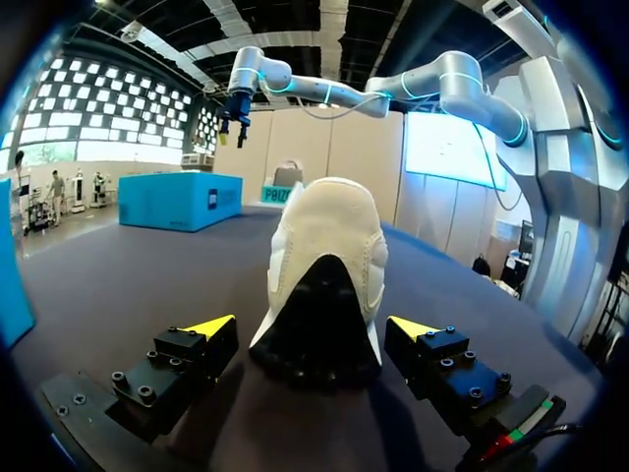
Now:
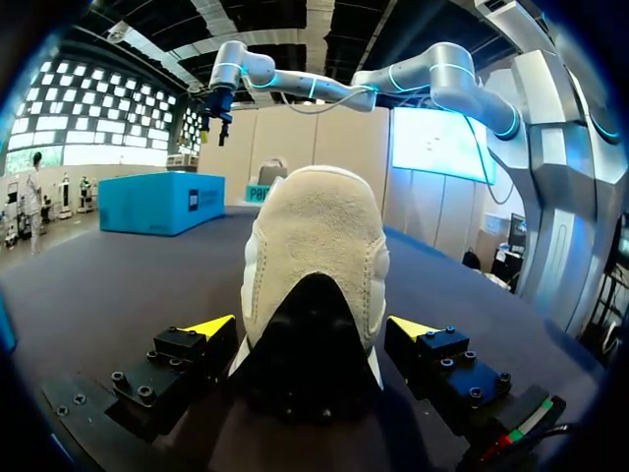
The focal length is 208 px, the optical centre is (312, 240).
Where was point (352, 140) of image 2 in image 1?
[366, 143]
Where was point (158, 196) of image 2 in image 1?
[180, 194]
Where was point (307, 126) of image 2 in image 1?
[322, 130]
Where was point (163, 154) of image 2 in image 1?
[178, 153]
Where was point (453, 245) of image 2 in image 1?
[464, 250]
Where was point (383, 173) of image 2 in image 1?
[397, 177]
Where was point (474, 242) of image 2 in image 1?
[485, 248]
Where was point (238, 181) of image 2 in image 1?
[254, 181]
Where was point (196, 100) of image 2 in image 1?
[211, 101]
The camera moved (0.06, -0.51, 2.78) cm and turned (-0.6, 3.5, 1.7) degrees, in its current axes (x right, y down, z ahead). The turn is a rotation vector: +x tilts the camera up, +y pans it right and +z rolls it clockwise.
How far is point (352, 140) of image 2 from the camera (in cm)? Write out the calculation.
Match in image 1: (366, 143)
Lens distortion: too large to triangulate
Estimated depth ≈ 203.0 cm
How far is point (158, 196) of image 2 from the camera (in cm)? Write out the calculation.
Match in image 1: (180, 194)
Lens distortion: too large to triangulate
Estimated depth ≈ 35.1 cm
